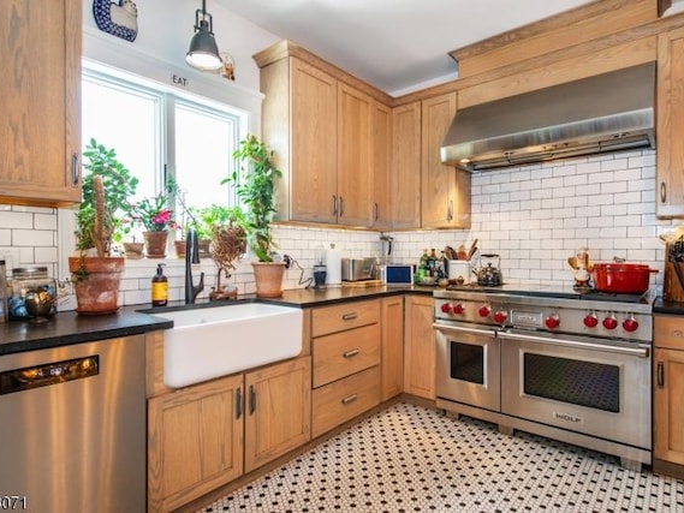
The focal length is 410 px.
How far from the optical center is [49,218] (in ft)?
6.39

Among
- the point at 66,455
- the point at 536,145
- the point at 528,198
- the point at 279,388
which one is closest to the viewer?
the point at 66,455

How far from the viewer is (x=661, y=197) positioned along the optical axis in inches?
94.5

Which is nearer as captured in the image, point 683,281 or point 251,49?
point 683,281

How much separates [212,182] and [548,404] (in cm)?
254

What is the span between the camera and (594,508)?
72.0 inches

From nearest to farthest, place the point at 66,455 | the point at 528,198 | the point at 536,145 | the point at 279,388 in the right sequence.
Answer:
the point at 66,455 → the point at 279,388 → the point at 536,145 → the point at 528,198

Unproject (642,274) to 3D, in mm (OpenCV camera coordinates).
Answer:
(1774, 106, 2412)

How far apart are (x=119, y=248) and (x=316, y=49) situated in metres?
2.07

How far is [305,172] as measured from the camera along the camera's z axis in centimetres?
288

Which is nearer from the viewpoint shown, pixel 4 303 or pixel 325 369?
pixel 4 303

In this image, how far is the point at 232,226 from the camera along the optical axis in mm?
2527

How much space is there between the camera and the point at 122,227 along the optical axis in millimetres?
2341

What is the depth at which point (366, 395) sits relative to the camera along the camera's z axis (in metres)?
2.78

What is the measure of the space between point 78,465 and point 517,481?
6.38ft

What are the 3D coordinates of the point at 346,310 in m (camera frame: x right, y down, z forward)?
(0.03, 0.34, 2.61)

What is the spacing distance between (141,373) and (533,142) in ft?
8.28

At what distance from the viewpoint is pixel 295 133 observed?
282cm

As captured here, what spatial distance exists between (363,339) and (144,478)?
1483 millimetres

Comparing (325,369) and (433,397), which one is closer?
(325,369)

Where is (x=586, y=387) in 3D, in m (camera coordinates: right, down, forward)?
(1.39, 0.74, 2.33)

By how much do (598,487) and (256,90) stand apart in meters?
3.08

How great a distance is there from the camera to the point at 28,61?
1576 mm
